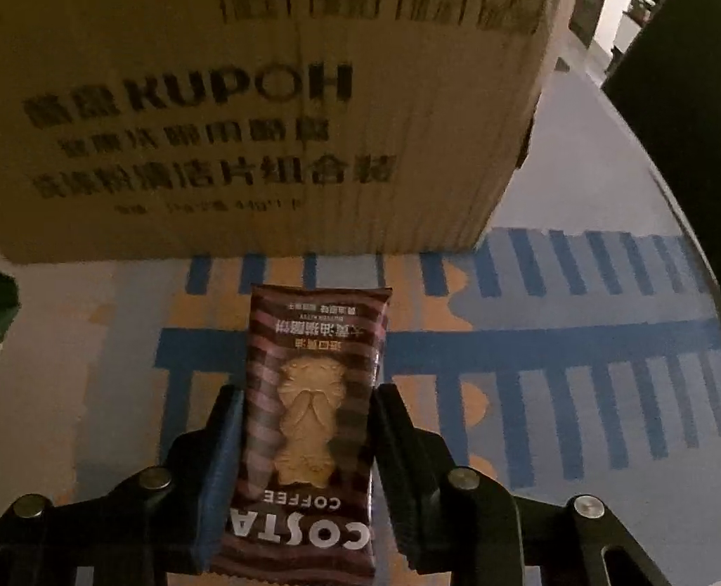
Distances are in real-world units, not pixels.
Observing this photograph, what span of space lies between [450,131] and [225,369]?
114mm

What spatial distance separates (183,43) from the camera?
91 mm

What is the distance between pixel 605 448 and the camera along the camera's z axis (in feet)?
0.474

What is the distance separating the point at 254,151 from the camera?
0.128 metres

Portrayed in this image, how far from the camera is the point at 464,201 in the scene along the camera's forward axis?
15.6 cm

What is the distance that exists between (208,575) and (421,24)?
173 millimetres

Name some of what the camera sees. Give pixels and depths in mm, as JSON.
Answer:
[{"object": "box", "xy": [232, 77], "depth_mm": 103}]

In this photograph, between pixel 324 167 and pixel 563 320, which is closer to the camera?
pixel 324 167

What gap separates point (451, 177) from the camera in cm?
14.4

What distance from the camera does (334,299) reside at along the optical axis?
132 millimetres

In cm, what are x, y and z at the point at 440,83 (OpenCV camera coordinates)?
(2.4, -5.8, 11.0)

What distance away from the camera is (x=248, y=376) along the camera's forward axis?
4.74 inches

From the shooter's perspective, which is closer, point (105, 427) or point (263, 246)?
point (105, 427)

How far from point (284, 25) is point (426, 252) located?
0.381ft

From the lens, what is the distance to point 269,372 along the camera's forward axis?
0.396 ft

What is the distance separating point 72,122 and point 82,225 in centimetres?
5.7

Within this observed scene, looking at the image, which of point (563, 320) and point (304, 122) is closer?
point (304, 122)

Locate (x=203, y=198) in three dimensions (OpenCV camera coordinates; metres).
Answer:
(-0.055, -0.034, 0.144)
